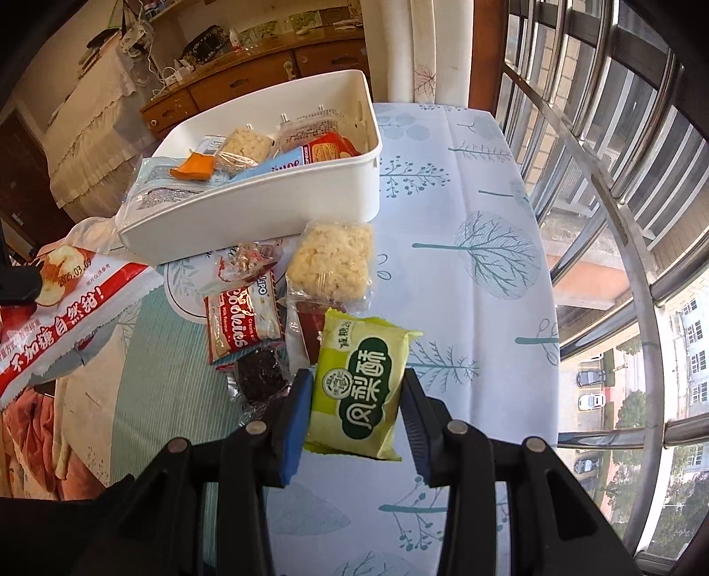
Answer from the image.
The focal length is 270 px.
**Question:** When the yellow-green pastry packet is moved over to the dark wrapped snack, does it end up farther from the camera or closer to it?
**Answer:** Farther.

**Question:** In camera terms, the target is the rice puff cake at column 330, row 262: what left/right, up/down and forward/back move should the white bin at column 266, row 217 make to get there?
**Answer:** 64mm to the right, 49mm down, 33mm back.

**Question:** Fingers open to 120mm. Is the rice puff cake too wide for them? (yes/no)
**Answer:** No.

**Question:** To reach the white bin at column 266, row 217 in this image, which way should the dark wrapped snack go vertically?
**Answer:** Up.

